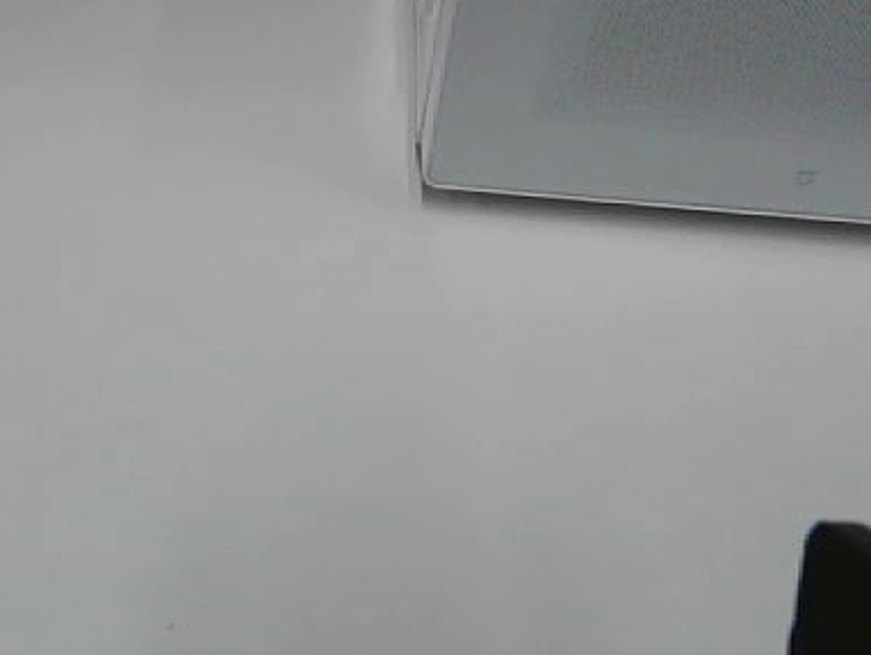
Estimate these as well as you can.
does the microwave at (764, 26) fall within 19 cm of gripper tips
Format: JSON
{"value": false}
